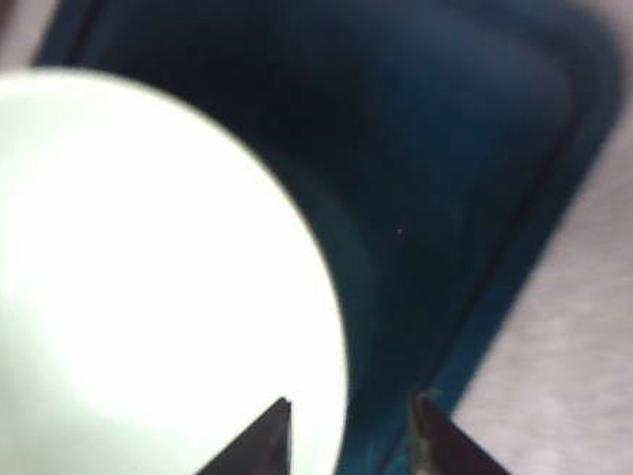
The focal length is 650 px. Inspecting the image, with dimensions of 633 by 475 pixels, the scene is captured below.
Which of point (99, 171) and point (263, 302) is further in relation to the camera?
point (263, 302)

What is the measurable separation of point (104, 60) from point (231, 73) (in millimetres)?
39

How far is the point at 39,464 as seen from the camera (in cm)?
19.0

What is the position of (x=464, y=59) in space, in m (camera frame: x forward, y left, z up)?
(0.184, -0.042, 0.050)

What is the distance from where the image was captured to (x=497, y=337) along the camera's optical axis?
0.190 meters

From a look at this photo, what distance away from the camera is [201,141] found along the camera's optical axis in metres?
0.141

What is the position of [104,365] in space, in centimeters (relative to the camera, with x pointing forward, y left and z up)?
(19.8, 6.4, -3.8)

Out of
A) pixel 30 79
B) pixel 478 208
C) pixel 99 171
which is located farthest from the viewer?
pixel 478 208

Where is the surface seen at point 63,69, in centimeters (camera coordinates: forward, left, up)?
(20.1, 7.5, 5.0)

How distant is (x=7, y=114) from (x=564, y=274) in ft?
0.492

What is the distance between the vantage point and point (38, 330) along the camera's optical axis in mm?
191

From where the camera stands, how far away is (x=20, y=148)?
0.503 feet

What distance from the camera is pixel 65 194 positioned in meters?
0.169

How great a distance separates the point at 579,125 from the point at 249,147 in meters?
0.094

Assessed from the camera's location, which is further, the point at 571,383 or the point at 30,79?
the point at 571,383

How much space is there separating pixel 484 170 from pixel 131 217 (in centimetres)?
9.9

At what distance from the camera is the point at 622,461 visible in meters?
0.187

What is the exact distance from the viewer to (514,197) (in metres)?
0.184

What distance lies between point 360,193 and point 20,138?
8.9cm

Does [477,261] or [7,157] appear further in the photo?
[477,261]

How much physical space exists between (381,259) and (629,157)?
0.252 ft

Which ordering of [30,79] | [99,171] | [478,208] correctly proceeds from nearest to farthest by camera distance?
[30,79], [99,171], [478,208]

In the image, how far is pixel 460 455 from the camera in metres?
0.097
